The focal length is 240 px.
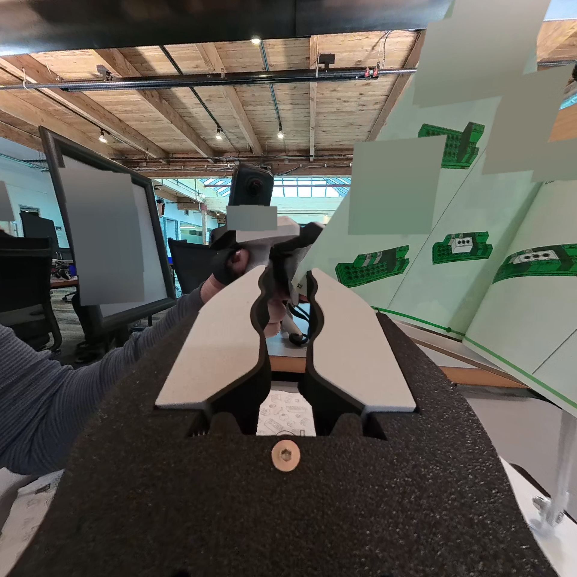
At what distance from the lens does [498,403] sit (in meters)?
0.410

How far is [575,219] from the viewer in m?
0.168

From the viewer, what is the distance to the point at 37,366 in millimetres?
263

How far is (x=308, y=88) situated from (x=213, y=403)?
4738 millimetres

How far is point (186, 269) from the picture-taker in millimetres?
855

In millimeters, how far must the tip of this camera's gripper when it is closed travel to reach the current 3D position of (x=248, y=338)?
68

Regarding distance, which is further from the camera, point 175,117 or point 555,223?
point 175,117

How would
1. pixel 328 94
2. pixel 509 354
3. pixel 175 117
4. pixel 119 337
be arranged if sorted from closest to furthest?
pixel 509 354 < pixel 119 337 < pixel 328 94 < pixel 175 117

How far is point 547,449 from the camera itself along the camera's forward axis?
1.032 ft

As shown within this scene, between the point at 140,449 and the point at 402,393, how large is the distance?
65mm

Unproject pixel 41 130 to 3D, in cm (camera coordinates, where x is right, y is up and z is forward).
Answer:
(-35.1, 22.5, 34.4)

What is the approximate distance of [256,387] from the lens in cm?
7.0

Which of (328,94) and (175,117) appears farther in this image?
(175,117)

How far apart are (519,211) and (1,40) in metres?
3.353

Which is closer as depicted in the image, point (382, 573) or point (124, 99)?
point (382, 573)

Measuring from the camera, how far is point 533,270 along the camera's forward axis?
174 millimetres

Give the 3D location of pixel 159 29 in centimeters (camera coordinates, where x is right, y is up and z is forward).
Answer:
(-88.4, 177.8, 165.9)

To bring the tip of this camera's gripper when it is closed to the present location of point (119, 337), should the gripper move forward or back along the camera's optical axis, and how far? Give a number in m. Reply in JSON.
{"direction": "forward", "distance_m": 0.340}

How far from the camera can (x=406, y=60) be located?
3098 mm

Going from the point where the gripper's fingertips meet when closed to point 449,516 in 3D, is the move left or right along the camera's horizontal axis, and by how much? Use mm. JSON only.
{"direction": "right", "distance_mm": 28}

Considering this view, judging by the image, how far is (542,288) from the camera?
16.6cm

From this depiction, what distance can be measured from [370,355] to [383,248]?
109 mm

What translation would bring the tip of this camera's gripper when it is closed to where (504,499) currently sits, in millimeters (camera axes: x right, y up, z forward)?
(42, -51, -96)

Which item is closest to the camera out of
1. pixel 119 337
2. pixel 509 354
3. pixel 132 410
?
pixel 132 410

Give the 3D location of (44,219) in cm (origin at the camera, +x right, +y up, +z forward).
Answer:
(-288.9, 81.7, 286.7)

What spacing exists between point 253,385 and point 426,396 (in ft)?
0.156

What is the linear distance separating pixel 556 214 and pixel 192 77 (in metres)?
3.982
